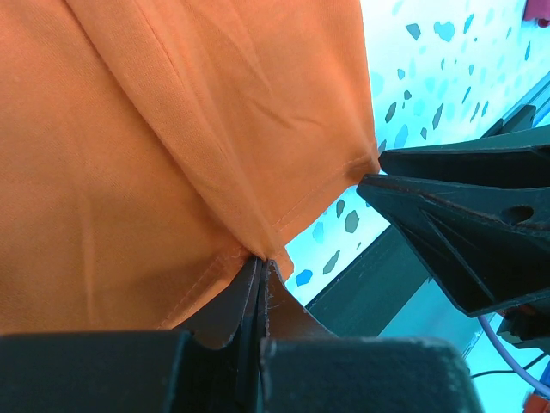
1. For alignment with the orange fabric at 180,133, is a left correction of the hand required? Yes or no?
Yes
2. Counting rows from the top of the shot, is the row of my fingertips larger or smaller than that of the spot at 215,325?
Smaller
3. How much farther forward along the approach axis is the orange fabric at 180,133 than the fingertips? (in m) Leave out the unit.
0.012
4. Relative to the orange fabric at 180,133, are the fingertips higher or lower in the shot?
Lower
